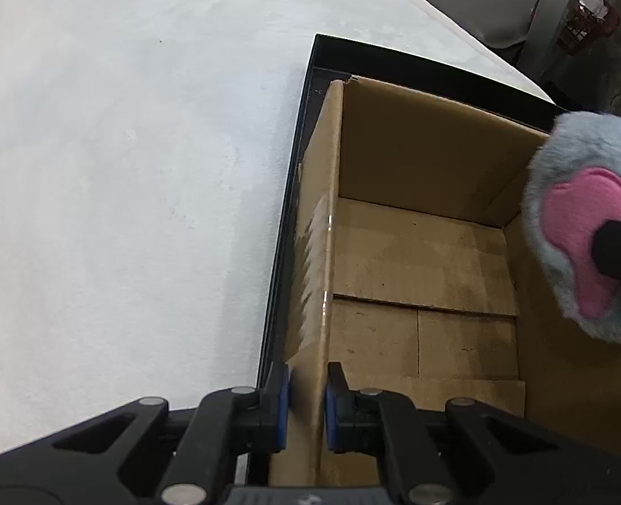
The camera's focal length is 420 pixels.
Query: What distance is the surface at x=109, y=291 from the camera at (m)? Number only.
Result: 0.218
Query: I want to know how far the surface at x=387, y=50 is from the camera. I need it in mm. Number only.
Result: 314
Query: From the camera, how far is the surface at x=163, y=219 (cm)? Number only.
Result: 24.5
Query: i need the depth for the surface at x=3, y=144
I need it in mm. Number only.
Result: 251
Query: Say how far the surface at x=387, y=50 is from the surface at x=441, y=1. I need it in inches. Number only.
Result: 11.6
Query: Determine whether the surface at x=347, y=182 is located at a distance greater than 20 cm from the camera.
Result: Yes.
